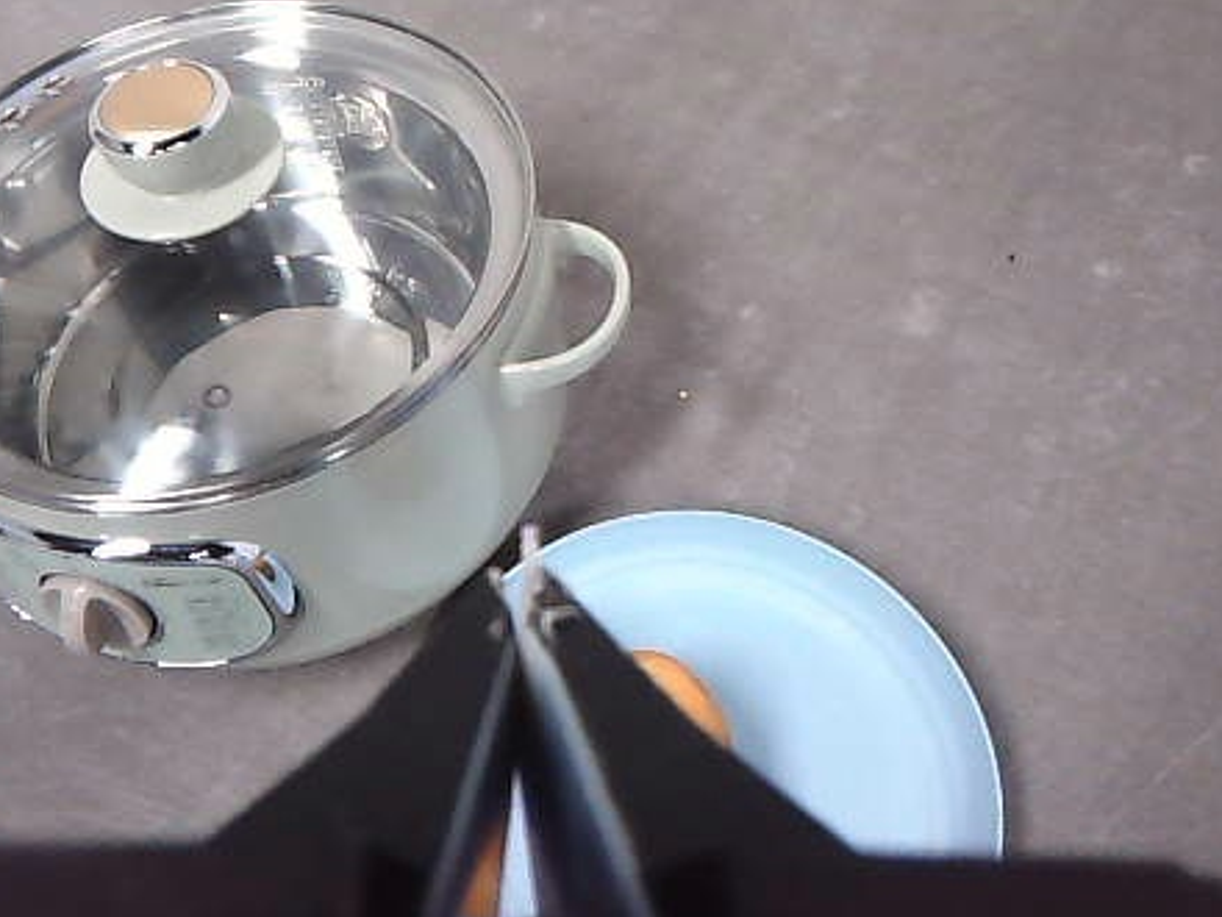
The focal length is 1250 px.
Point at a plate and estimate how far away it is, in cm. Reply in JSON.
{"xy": [834, 673], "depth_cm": 46.0}
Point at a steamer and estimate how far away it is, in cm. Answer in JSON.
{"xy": [226, 340], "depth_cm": 56.8}
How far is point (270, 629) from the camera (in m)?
0.42
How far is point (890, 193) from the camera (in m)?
0.61
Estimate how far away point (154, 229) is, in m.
0.41
